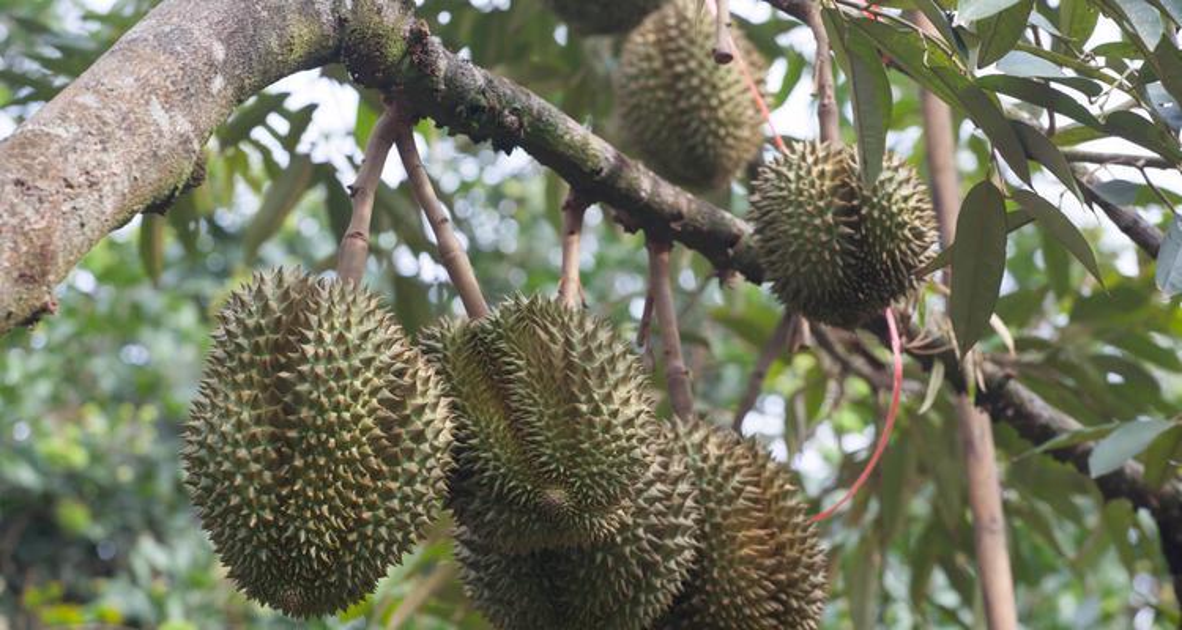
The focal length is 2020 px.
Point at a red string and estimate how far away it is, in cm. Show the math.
Pixel: (888, 421)
Opposite edges: (831, 515), (892, 309)
Size in the image = √((892 - 831)² + (515 - 309)²) = 215 px
Physical size ≈ 18.8 cm
Depth = focal length · physical size / size in the image = 2020 · 18.8 / 215 = 176.6 cm
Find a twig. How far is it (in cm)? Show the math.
Pixel: (438, 218)
Opposite edges: (391, 104), (478, 318)
Size in the image = √((478 - 391)² + (318 - 104)²) = 231 px
Physical size ≈ 18.0 cm
Depth = focal length · physical size / size in the image = 2020 · 18.0 / 231 = 157.4 cm
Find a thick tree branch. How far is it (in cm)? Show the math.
Pixel: (568, 151)
Opposite edges: (410, 60), (760, 268)
Size in the image = √((760 - 410)² + (268 - 60)²) = 407 px
Physical size ≈ 32.3 cm
Depth = focal length · physical size / size in the image = 2020 · 32.3 / 407 = 160.3 cm
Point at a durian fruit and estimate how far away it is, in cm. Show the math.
Pixel: (314, 443)
Opposite edges: (308, 276), (317, 613)
Size in the image = √((317 - 308)² + (613 - 276)²) = 337 px
Physical size ≈ 23.4 cm
Depth = focal length · physical size / size in the image = 2020 · 23.4 / 337 = 140.3 cm
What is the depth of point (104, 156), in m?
1.197
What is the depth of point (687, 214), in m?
1.727
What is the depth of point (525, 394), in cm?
148.3
